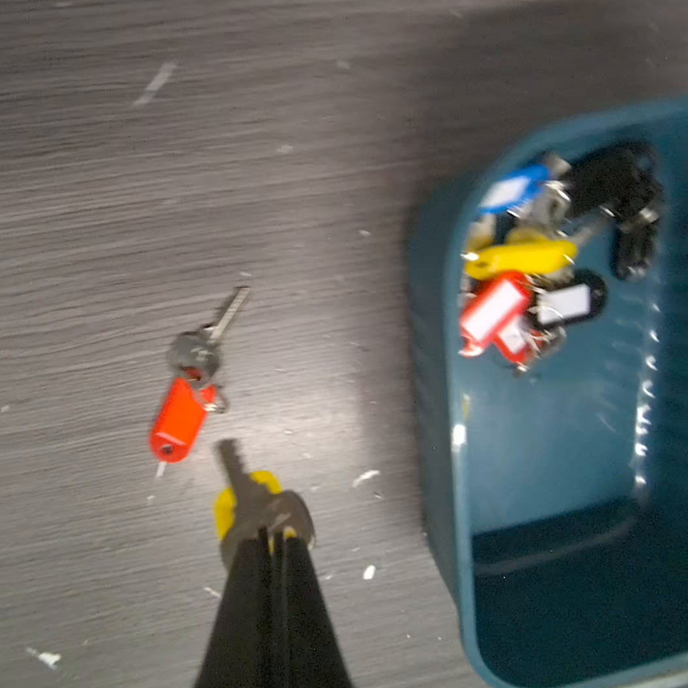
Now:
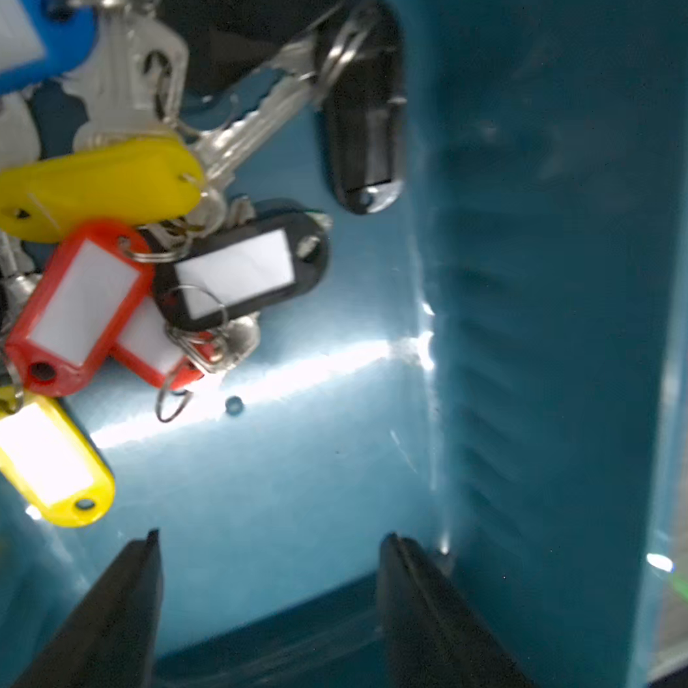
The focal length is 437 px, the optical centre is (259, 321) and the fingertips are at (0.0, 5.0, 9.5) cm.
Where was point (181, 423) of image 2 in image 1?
[509, 383]
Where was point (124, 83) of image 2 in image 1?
[539, 212]
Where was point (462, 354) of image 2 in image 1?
[671, 365]
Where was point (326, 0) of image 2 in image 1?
[637, 184]
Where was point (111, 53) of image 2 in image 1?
[539, 200]
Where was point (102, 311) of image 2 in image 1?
[499, 315]
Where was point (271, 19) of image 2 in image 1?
[608, 190]
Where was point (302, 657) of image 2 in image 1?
[542, 557]
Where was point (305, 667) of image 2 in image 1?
[544, 564]
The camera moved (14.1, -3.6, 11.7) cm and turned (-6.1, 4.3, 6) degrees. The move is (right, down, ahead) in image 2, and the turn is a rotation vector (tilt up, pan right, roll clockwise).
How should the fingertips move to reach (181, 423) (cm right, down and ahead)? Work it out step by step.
Match in image 1: (509, 383)
Lens distortion: small
With the camera's turn undone = (509, 383) rotated by (6.1, -4.3, -6) degrees = (468, 311)
Shift in x = 468 - 181 = 287 px
Pixels from centre = 468 - 259 = 209 px
Depth = (focal length * move right - pixels from centre * move ahead) / shift = (437 * 14.1 - 209 * 11.7) / 287 = (6161.7 - 2445.3) / 287 = 3716.4 / 287 = 12.9 cm
Right of the camera: about -2.3 cm
Down from the camera: about 2.8 cm
From the fingertips = (right, down, depth) - fingertips = (-2.3, 2.8, 12.9) - (0.0, 5.0, 9.5) = (-2.3, -2.2, 3.4) cm
Between the fingers? no
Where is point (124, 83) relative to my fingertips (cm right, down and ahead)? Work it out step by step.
Match in image 1: (539, 212)
Lens distortion: small
With the camera's turn undone = (539, 212) rotated by (6.1, -4.3, -6) degrees = (489, 140)
Shift in x = 489 - 124 = 365 px
Pixels from centre = 489 - 259 = 230 px
Depth = (focal length * move right - pixels from centre * move ahead) / shift = (437 * 14.1 - 230 * 11.7) / 365 = (6161.7 - 2691) / 365 = 3470.7 / 365 = 9.5 cm
Right of the camera: about -3.0 cm
Down from the camera: about -4.9 cm
From the fingertips = (right, down, depth) - fingertips = (-3.0, -4.9, 9.5) - (0.0, 5.0, 9.5) = (-3.0, -9.9, 0.0) cm
Between the fingers? no
